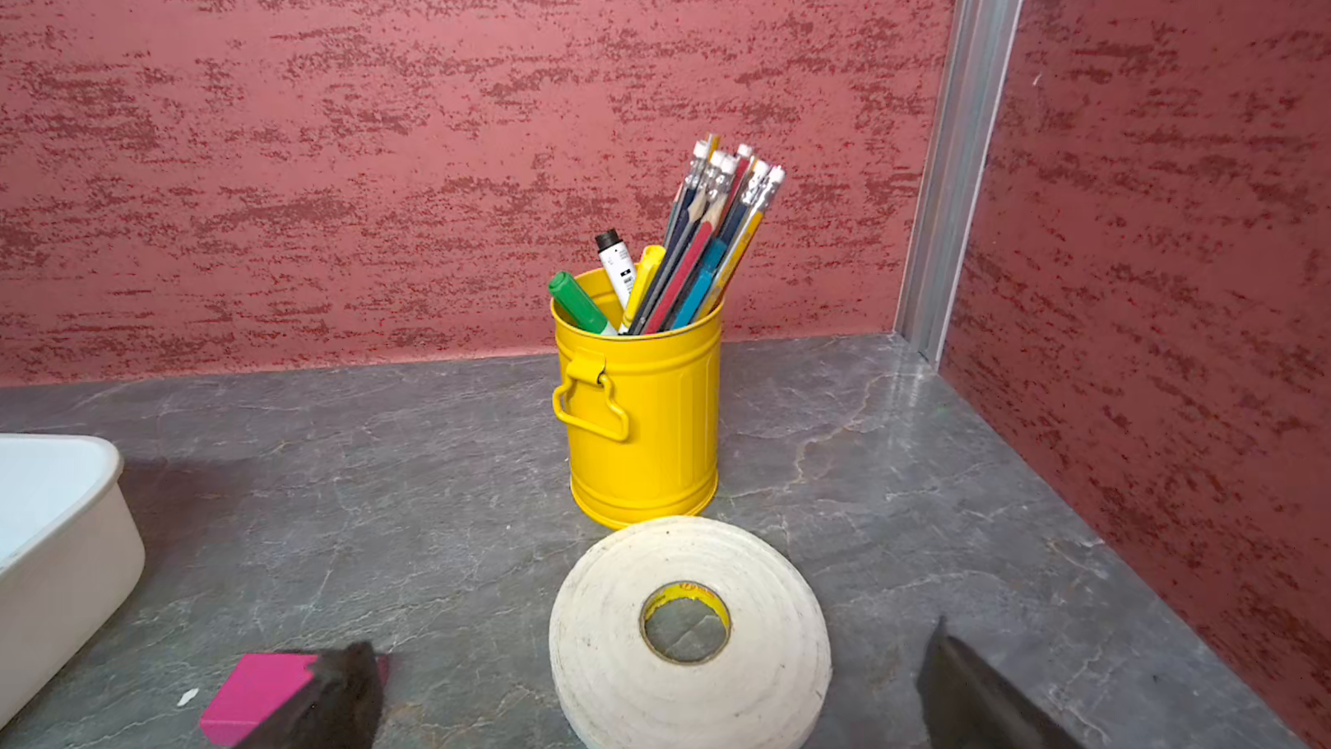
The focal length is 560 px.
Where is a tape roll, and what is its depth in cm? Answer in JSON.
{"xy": [688, 728], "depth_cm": 21.2}
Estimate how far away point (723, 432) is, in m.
0.382
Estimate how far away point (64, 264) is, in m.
0.448
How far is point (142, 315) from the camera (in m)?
0.474
